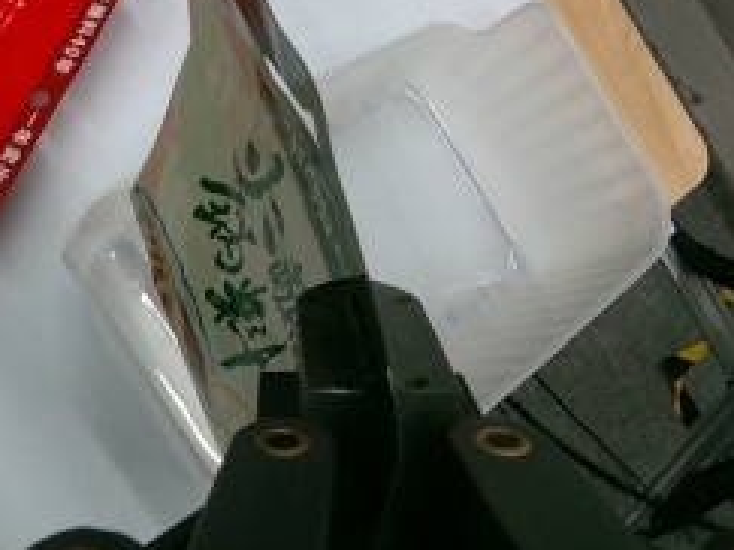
- Estimate depth: the spot at (463, 71).
1. 0.34 m
2. 0.49 m
- 1
- Compute the depth of the spot at (179, 497) in camera coordinates.
1. 0.27 m
2. 0.74 m
3. 1.22 m
4. 0.45 m
- 1
- How much further from the camera does the spot at (672, 439) appear to be than the spot at (345, 400)?
1. 0.68 m
2. 2.09 m
3. 1.19 m
- 3
- I want to know how far the spot at (632, 1) is from the camera.
1. 1.41 m
2. 0.34 m
3. 0.69 m
- 1
- Taking 2.2 m as the threshold, is the spot at (620, 349) beyond it from the camera?
1. Yes
2. No
- 2
- Find the depth of the spot at (635, 430).
1. 7.29 m
2. 4.04 m
3. 2.24 m
4. 1.24 m
- 4
